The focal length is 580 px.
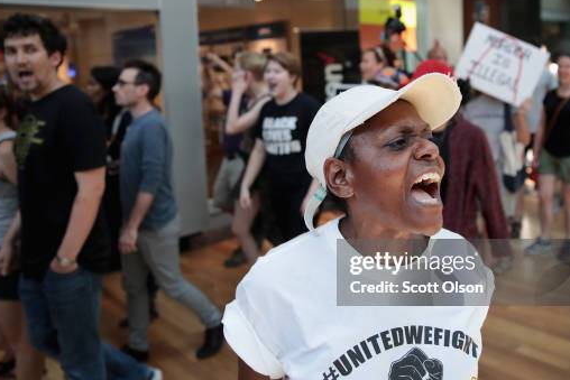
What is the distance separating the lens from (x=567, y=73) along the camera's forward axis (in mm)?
4983

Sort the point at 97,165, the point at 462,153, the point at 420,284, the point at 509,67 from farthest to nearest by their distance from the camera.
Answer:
the point at 509,67
the point at 462,153
the point at 97,165
the point at 420,284

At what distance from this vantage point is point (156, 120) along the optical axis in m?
3.28

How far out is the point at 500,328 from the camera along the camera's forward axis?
3.71 metres

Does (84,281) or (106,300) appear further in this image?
(106,300)

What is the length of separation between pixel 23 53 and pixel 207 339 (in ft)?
6.76

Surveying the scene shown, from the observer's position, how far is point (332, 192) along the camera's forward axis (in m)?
1.15

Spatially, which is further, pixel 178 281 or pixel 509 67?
pixel 509 67

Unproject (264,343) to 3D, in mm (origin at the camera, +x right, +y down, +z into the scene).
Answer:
(-39, 289, 1091)

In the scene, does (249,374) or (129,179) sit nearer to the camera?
(249,374)

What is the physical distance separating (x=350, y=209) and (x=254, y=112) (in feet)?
10.4

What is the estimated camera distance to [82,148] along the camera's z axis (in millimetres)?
2136

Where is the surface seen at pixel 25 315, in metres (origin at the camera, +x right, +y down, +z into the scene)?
(-1.11, 0.53, 2.45)

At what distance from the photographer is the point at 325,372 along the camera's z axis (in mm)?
1064

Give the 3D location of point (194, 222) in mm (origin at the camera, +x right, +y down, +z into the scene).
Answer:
(-874, 315, 5612)

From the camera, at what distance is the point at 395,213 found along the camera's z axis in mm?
1078

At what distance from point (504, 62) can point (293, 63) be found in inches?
59.6

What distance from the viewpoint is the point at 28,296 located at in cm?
230

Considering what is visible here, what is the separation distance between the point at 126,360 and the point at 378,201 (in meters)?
2.08

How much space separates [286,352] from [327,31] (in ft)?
17.8

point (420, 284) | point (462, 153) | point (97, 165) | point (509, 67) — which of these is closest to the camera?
point (420, 284)

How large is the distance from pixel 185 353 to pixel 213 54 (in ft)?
11.2

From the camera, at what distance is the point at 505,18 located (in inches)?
414
